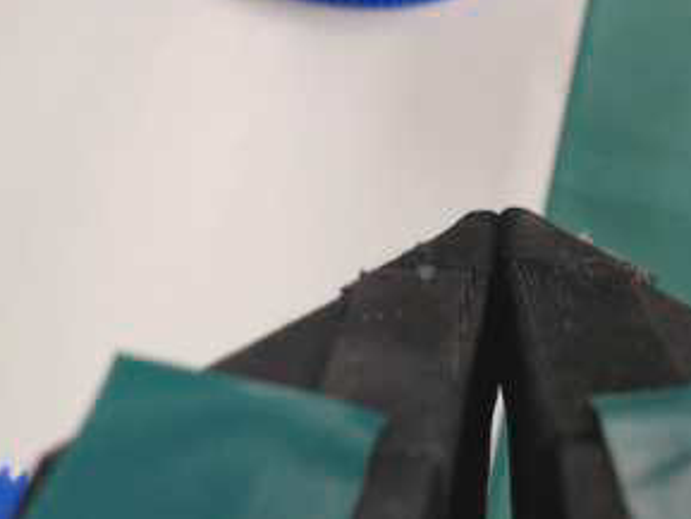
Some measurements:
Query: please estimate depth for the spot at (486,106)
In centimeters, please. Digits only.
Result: 48.7
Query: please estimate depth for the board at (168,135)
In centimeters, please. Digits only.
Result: 45.6
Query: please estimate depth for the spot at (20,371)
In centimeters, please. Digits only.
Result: 38.4
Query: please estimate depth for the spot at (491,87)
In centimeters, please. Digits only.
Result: 49.5
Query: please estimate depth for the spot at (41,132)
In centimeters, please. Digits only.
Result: 45.0
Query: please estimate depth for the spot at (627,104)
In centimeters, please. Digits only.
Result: 50.0
